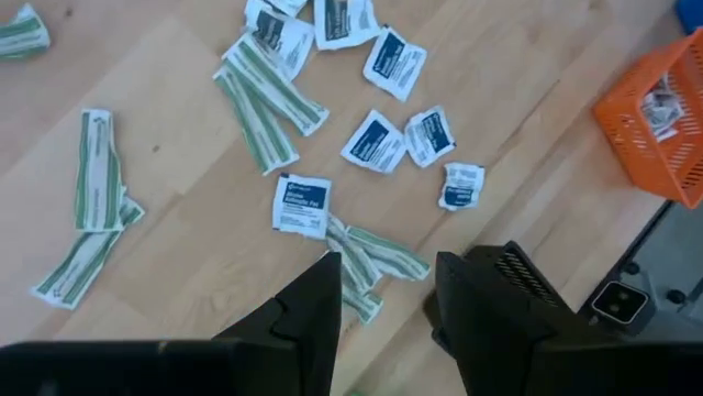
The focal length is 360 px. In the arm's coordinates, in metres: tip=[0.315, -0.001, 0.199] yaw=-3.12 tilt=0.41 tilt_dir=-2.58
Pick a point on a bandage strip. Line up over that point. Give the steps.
Bandage strip: at (99, 185)
Where the gripper would land: (283, 193)
Offset right in the image ≈ -0.129 m
Offset up in the image ≈ 0.011 m
Image right, in the arm's axes = (cos(yaw), sin(yaw)) = (cos(-3.12), sin(-3.12)) = (-1.000, -0.022)
Image up, in the arm's axes = (-sin(yaw), cos(yaw)) = (0.022, -1.000)
Move = offset right × image right + offset up × image up = -0.129 × (-1.000, -0.022) + 0.011 × (0.022, -1.000) = (0.129, -0.008) m
Goal = tip + move = (0.315, -0.001) + (0.129, -0.008) = (0.444, -0.009) m
Distance to move = √(0.129² + (-0.008)²) = 0.129 m
Lined up before moving (within 0.02 m)? 0.129 ≥ 0.02, so no
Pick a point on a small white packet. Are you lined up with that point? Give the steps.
Small white packet: at (397, 58)
Where the gripper would land: (283, 193)
Offset right in the image ≈ 0.101 m
Offset up in the image ≈ 0.113 m
Image right, in the arm's axes = (cos(yaw), sin(yaw)) = (cos(-3.12), sin(-3.12)) = (-1.000, -0.022)
Image up, in the arm's axes = (-sin(yaw), cos(yaw)) = (0.022, -1.000)
Move = offset right × image right + offset up × image up = 0.101 × (-1.000, -0.022) + 0.113 × (0.022, -1.000) = (-0.099, -0.115) m
Goal = tip + move = (0.315, -0.001) + (-0.099, -0.115) = (0.216, -0.116) m
Distance to move = √((-0.099)² + (-0.115)²) = 0.152 m
Lined up (within 0.02 m)? 0.152 ≥ 0.02, so no
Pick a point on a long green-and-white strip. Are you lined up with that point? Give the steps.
Long green-and-white strip: at (247, 59)
Where the gripper would land: (283, 193)
Offset right in the image ≈ -0.024 m
Offset up in the image ≈ 0.103 m
Image right, in the arm's axes = (cos(yaw), sin(yaw)) = (cos(-3.12), sin(-3.12)) = (-1.000, -0.022)
Image up, in the arm's axes = (-sin(yaw), cos(yaw)) = (0.022, -1.000)
Move = offset right × image right + offset up × image up = -0.024 × (-1.000, -0.022) + 0.103 × (0.022, -1.000) = (0.026, -0.102) m
Goal = tip + move = (0.315, -0.001) + (0.026, -0.102) = (0.341, -0.103) m
Distance to move = √(0.026² + (-0.102)²) = 0.105 m
Lined up (within 0.02 m)? 0.105 ≥ 0.02, so no
